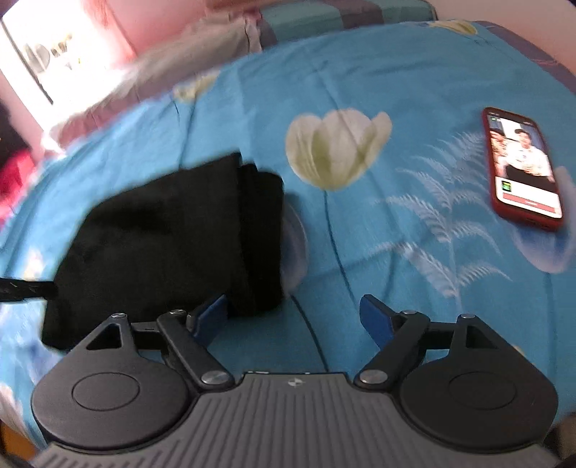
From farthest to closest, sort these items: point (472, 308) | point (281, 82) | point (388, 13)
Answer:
point (388, 13), point (281, 82), point (472, 308)

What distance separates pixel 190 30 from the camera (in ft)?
3.086

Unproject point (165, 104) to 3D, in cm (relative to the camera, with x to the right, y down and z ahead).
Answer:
(-27.6, -27.6, 47.5)

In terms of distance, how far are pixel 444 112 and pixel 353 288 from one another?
253mm

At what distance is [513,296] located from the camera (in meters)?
0.150

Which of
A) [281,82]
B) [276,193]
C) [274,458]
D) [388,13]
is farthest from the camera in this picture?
[388,13]

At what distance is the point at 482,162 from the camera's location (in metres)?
0.221

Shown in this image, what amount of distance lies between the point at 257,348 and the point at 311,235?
10.1 centimetres

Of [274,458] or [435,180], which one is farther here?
[435,180]

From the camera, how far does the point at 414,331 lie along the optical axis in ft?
0.253

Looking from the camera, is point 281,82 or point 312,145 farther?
point 281,82

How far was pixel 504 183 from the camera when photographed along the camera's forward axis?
19.3 cm

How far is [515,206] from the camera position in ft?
0.585

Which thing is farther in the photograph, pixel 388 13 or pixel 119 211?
pixel 388 13

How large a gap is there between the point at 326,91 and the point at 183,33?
1.145 metres

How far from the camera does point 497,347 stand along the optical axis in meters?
0.060

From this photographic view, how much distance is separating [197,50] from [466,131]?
0.947 metres

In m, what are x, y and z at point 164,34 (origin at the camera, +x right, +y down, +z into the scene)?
(-0.745, -1.138, 1.072)

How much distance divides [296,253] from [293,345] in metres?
0.074

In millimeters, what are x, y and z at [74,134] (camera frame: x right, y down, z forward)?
(-967, -439, 816)

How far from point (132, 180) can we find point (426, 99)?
460mm

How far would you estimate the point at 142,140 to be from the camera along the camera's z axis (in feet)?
1.430

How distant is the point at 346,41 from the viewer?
42.3 cm
